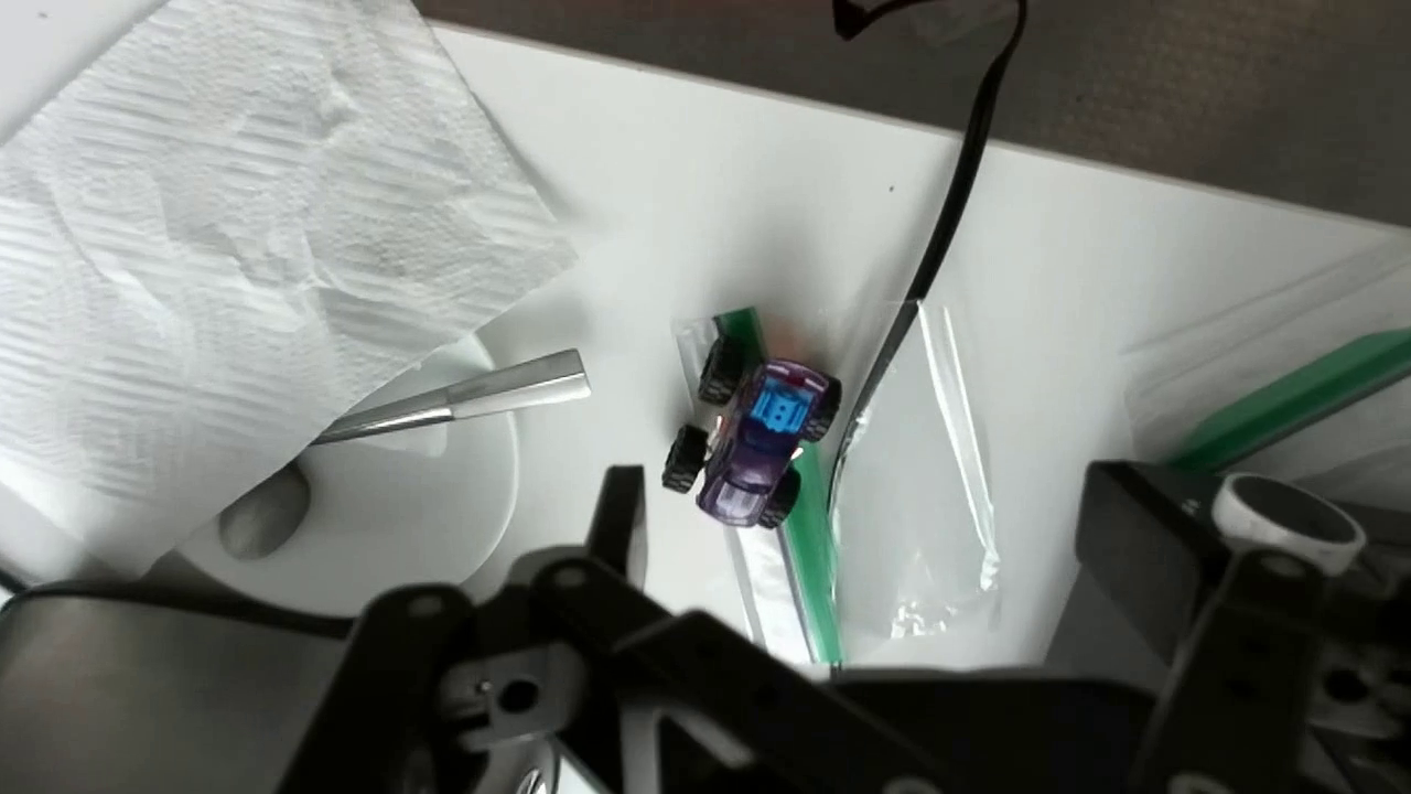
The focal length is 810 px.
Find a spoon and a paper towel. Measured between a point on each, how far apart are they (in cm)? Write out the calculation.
Spoon: at (486, 395), depth ≈ 31.9 cm
Paper towel: at (243, 200), depth ≈ 30.2 cm
Offset across the image ≈ 11.3 cm
Depth offset = 31.9 - 30.2 = 1.7 cm
Distance = sqrt(offset across the image^2 + depth offset^2) = sqrt(11.3^2 + 1.7^2) = 11.4 cm
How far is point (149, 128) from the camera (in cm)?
29.8
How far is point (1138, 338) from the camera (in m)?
0.319
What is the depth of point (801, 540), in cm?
34.5
